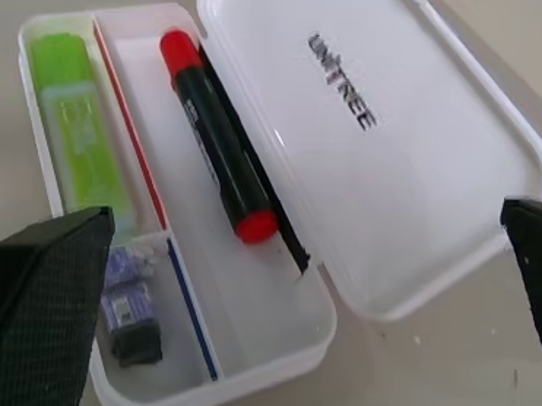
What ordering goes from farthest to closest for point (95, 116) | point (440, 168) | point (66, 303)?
1. point (95, 116)
2. point (440, 168)
3. point (66, 303)

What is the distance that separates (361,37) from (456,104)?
2.13 inches

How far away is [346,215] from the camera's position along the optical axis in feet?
0.744

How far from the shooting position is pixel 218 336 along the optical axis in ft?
0.706

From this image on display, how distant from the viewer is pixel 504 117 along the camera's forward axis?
18.8cm

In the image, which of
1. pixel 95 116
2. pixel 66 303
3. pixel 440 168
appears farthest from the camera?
pixel 95 116

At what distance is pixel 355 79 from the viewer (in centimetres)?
23.1

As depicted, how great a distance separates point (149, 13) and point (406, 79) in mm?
156

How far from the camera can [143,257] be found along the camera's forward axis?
0.231 meters

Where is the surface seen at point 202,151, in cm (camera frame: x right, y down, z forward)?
(-3.1, -2.4, 26.2)

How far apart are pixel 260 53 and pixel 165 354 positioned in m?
0.145

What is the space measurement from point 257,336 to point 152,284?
0.151ft

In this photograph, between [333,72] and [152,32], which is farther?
[152,32]

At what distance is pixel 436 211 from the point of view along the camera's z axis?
200 mm

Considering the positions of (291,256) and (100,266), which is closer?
(100,266)

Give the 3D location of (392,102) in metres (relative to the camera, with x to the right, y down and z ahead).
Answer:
(0.046, -0.038, 0.218)

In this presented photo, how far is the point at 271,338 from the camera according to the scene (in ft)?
0.714

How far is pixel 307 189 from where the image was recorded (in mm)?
243

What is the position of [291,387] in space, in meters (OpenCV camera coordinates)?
(0.007, 0.066, 0.209)

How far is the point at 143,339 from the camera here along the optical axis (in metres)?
0.202

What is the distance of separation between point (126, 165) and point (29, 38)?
0.286 ft

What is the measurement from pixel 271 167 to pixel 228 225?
0.031m

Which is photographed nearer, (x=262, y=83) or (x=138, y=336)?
(x=138, y=336)
